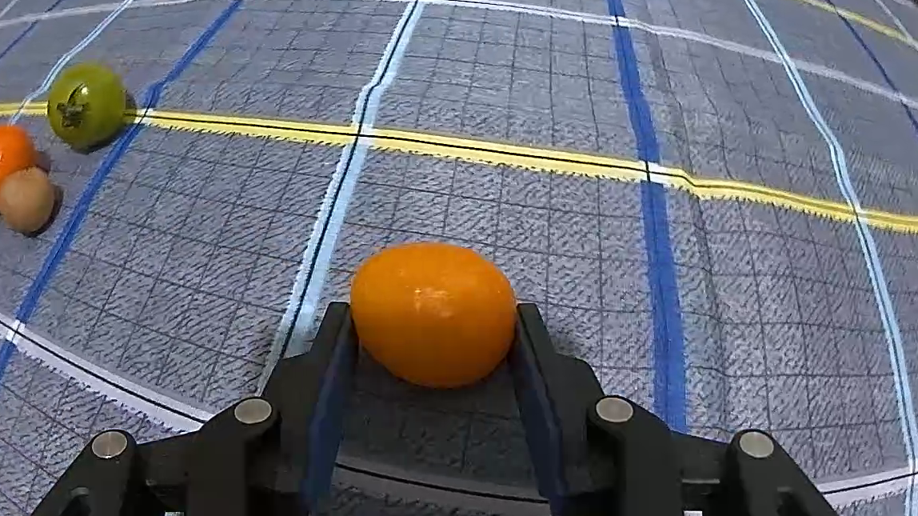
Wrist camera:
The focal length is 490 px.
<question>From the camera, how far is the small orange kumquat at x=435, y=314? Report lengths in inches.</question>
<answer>3.9 inches.</answer>
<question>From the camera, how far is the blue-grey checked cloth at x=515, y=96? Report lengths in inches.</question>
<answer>7.5 inches.</answer>
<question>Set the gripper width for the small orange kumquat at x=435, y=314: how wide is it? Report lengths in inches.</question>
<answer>1.4 inches.</answer>
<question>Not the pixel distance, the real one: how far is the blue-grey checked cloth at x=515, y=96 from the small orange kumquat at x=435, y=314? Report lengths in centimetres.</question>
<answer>11.5 centimetres.</answer>
